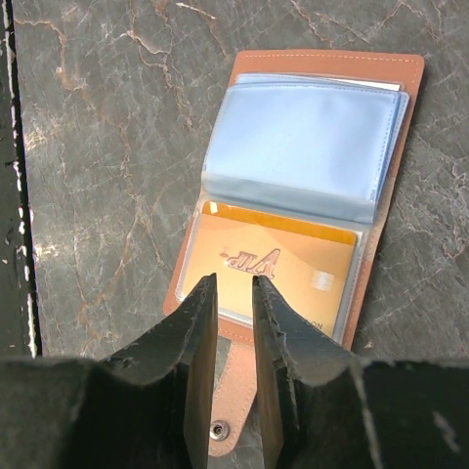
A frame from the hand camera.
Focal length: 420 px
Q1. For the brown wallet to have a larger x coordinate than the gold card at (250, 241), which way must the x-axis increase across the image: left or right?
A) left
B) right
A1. B

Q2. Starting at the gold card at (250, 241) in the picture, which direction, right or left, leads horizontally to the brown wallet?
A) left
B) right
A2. B

